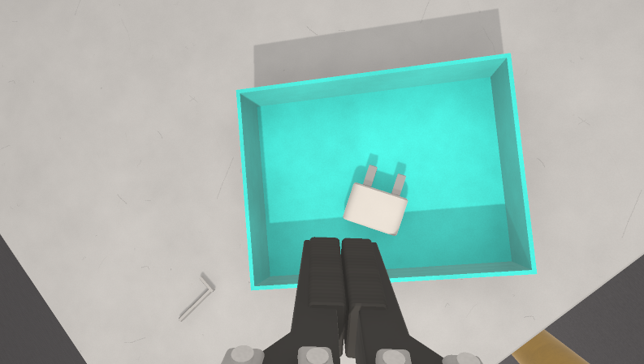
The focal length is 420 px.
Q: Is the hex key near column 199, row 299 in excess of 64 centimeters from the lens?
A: No.
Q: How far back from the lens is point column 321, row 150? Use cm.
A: 33.1 centimeters.
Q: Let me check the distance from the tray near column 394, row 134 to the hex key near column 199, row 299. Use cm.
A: 20.4 centimeters.
